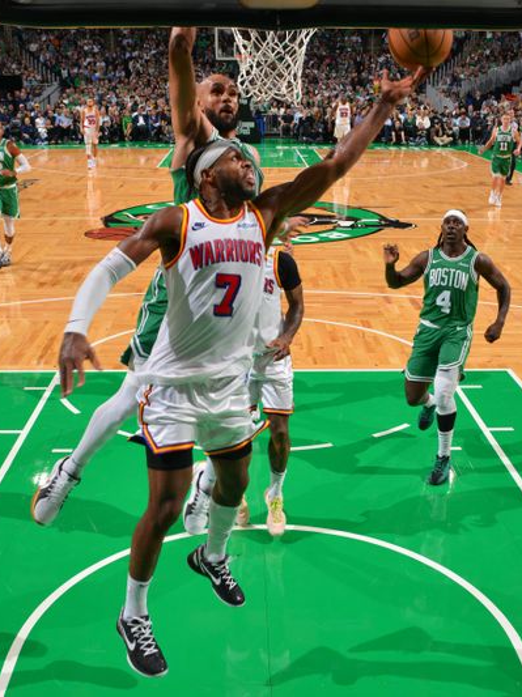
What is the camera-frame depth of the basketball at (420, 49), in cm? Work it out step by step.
Edges: (387, 43), (453, 43)
Physical size across the line of sight ≈ 28.1 cm
Size in the image = 453 − 387 = 66 px
Focal length ≈ 880 px
Distance from the camera = focal length × physical size / size in the image = 880 × 28.1 / 66 = 374.7 cm
